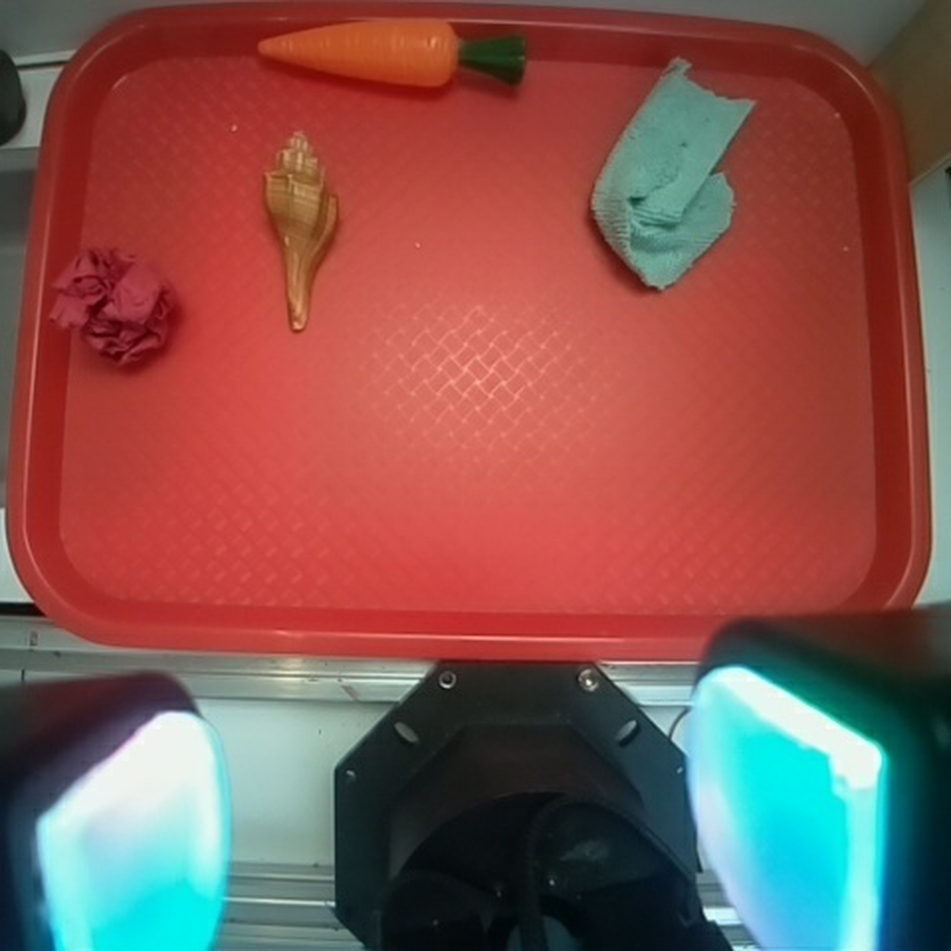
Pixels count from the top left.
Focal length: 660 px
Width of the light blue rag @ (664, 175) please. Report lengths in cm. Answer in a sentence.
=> Edge to edge, the light blue rag @ (664, 175) spans 6.2 cm.
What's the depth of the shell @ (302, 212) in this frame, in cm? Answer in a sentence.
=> The distance from the camera to the shell @ (302, 212) is 27.4 cm.
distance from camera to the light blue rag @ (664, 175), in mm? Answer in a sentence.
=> Looking through the camera, the light blue rag @ (664, 175) is about 283 mm away.
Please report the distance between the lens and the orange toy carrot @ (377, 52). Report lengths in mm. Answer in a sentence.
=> The camera sees the orange toy carrot @ (377, 52) at a depth of 288 mm.
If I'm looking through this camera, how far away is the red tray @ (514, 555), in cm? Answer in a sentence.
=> The red tray @ (514, 555) lies at roughly 29.0 cm from the camera.
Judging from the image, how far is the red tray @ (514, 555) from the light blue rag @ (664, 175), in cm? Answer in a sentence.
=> Taking depth into account, the red tray @ (514, 555) and the light blue rag @ (664, 175) are 18.1 cm apart.
